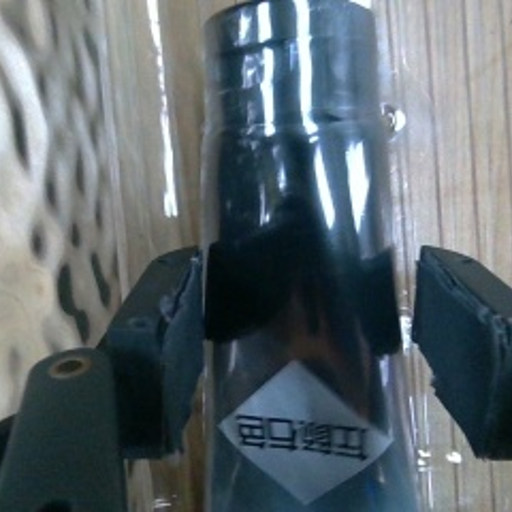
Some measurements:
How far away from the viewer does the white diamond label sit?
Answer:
8.2 centimeters.
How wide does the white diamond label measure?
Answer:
2.2 centimeters.
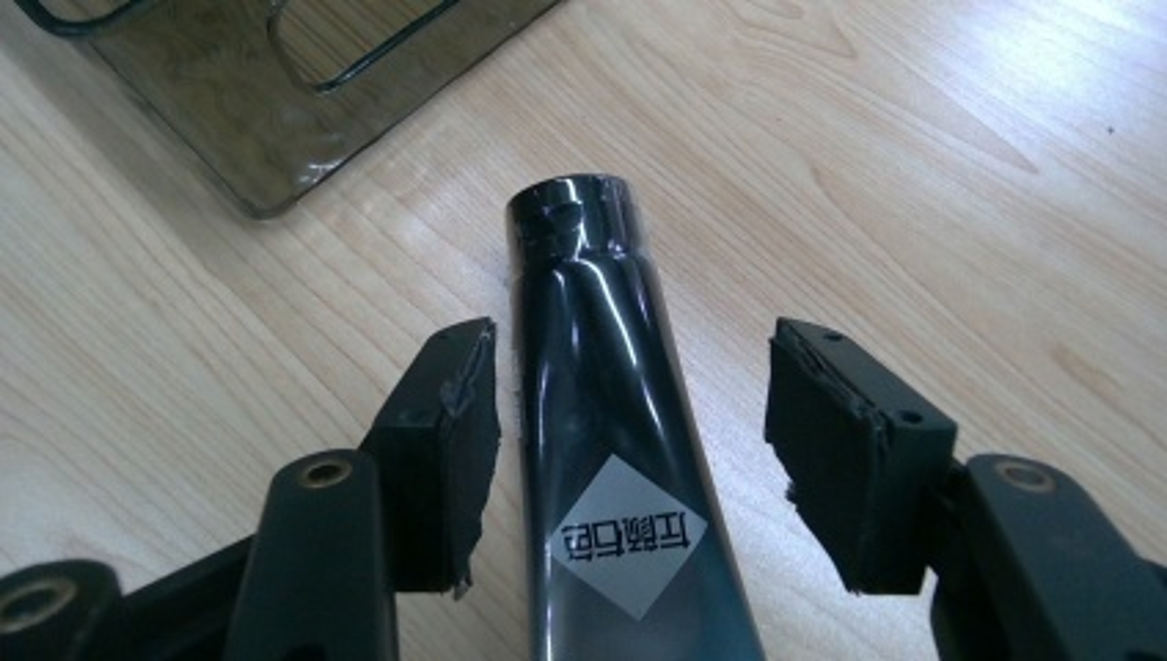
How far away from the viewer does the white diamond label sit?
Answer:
14.3 centimeters.
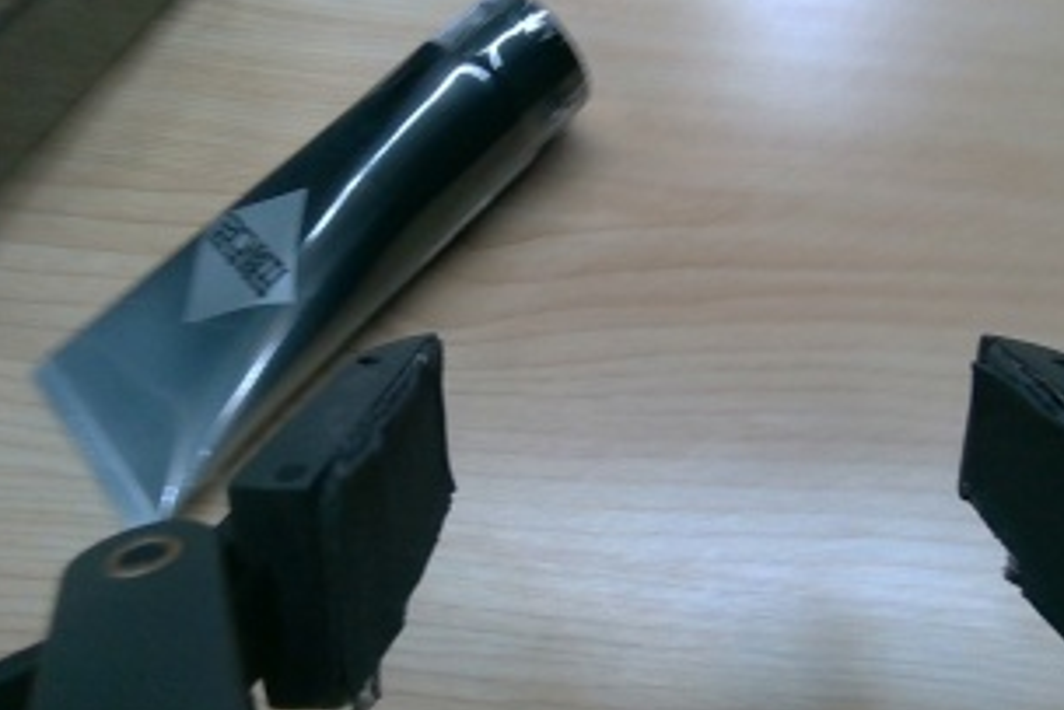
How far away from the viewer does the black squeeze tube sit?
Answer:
16.1 centimeters.
